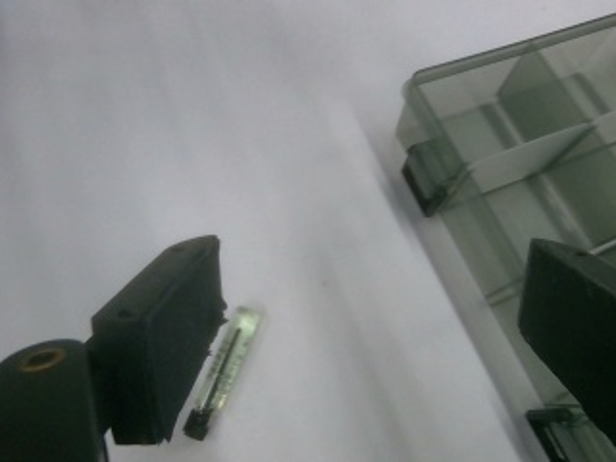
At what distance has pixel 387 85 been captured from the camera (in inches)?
8.84

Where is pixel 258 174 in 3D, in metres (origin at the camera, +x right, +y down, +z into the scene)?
(-0.023, -0.027, 0.202)

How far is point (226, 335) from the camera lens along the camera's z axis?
0.173 meters

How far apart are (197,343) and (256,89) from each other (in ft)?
0.545

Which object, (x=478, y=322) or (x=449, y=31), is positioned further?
(x=449, y=31)

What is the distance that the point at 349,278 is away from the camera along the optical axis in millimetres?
186

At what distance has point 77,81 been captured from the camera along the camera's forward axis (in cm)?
21.7

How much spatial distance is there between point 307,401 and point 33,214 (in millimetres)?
145

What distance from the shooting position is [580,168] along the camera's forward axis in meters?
0.205

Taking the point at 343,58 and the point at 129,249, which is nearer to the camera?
the point at 129,249

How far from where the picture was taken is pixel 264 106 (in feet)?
0.709

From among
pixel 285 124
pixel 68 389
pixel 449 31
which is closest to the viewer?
pixel 68 389

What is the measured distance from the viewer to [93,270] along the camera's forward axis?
184mm

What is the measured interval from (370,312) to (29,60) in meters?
0.212

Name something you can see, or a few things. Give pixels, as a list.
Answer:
- small clear glass tube (226, 359)

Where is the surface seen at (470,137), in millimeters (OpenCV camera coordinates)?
(85, -49, 213)

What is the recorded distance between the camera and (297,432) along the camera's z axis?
16.3 centimetres

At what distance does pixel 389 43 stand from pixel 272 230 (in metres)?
0.131
